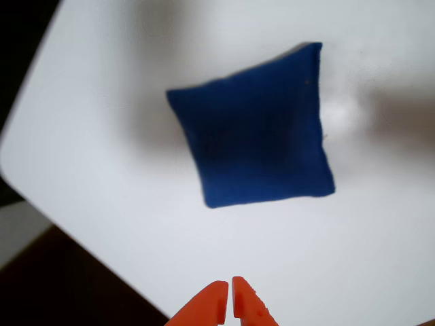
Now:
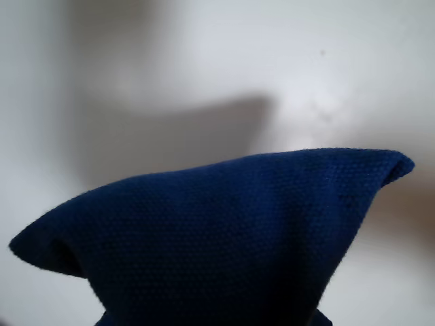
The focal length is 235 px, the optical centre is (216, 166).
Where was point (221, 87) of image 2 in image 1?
[260, 48]
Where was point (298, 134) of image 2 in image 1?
[330, 77]
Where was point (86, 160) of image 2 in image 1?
[165, 124]
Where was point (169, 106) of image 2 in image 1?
[222, 71]
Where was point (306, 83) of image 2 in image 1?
[331, 32]
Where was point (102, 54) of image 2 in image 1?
[172, 40]
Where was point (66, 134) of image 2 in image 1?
[150, 106]
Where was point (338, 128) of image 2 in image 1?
[364, 65]
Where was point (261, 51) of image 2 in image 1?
[289, 13]
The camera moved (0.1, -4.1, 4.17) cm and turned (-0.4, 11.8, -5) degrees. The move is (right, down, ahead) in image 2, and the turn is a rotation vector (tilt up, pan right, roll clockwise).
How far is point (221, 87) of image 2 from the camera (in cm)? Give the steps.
Same point in image 1: (260, 48)
Lens distortion: small
Without the rotation = (260, 48) rotated by (0.4, -11.8, 5) degrees = (221, 51)
Parallax in y = 51 - 87 = -36 px
Pixels from centre = 51 - 166 = -115 px
Depth = (focal length * move down - pixels from centre * move ahead) / parallax = (235 * (-4.1) - (-115) * 4.17) / (-36) = (-963.5 - (-479.55)) / (-36) = -483.95 / (-36) = 13.4 cm
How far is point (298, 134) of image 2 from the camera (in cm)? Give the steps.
Same point in image 1: (330, 77)
Lens distortion: small
Without the rotation = (330, 77) rotated by (0.4, -11.8, 5) degrees = (282, 89)
Parallax in y = 89 - 134 = -45 px
Pixels from centre = 89 - 166 = -77 px
Depth = (focal length * move down - pixels from centre * move ahead) / parallax = (235 * (-4.1) - (-77) * 4.17) / (-45) = (-963.5 - (-321.09)) / (-45) = -642.41 / (-45) = 14.3 cm
